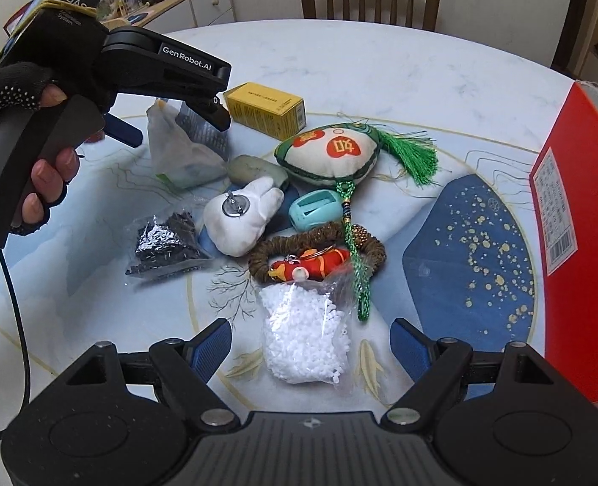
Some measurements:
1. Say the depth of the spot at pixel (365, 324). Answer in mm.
Close to 178 millimeters.
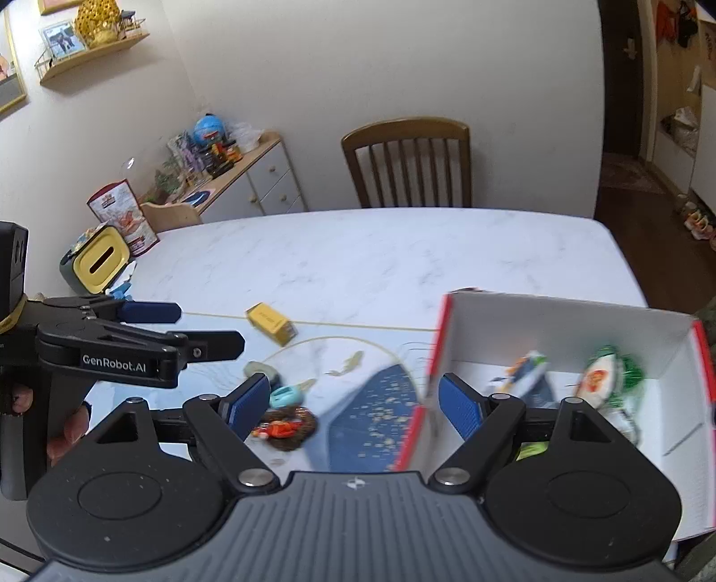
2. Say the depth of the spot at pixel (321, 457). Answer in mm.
Close to 327 millimeters.
